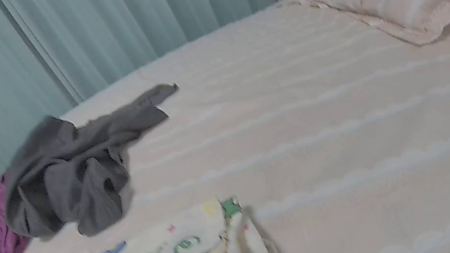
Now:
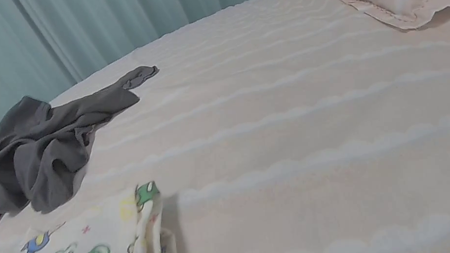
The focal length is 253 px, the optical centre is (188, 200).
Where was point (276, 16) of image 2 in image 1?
[288, 32]
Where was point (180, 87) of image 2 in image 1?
[216, 103]
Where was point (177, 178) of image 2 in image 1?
[251, 191]
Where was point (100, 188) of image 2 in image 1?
[159, 206]
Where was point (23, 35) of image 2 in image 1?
[21, 57]
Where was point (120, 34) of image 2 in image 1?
[120, 55]
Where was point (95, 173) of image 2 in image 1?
[146, 191]
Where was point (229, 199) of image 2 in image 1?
[315, 207]
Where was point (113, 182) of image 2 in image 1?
[173, 200]
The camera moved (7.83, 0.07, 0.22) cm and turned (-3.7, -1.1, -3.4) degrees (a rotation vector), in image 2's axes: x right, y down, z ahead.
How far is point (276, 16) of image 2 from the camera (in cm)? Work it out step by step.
Same point in image 1: (288, 32)
Lens distortion: too large to triangulate
Estimated depth ≈ 49.4 cm
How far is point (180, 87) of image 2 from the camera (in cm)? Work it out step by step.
Same point in image 1: (216, 103)
Lens distortion: too large to triangulate
Estimated depth ≈ 39.7 cm
